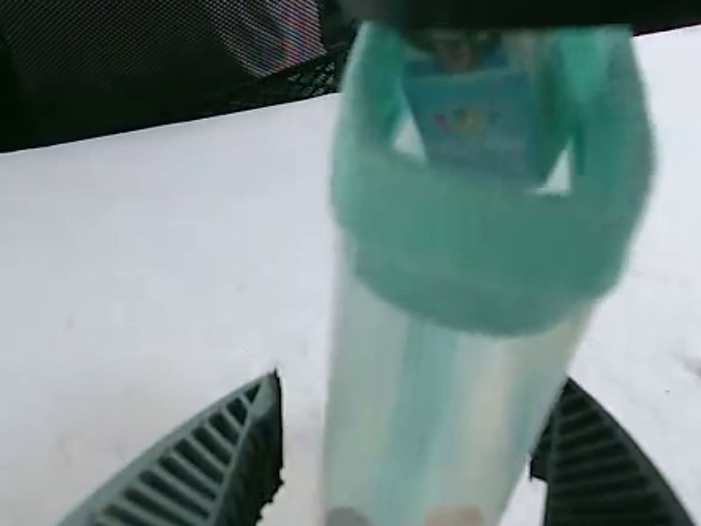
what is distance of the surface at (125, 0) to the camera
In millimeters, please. 578 mm.
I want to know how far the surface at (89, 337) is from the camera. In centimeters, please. 34.0 cm.
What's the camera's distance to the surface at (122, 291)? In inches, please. 14.3 in.
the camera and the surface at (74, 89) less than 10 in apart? No.
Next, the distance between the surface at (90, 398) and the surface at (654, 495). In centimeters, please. 27.1 cm.
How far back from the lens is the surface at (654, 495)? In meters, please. 0.090 m.
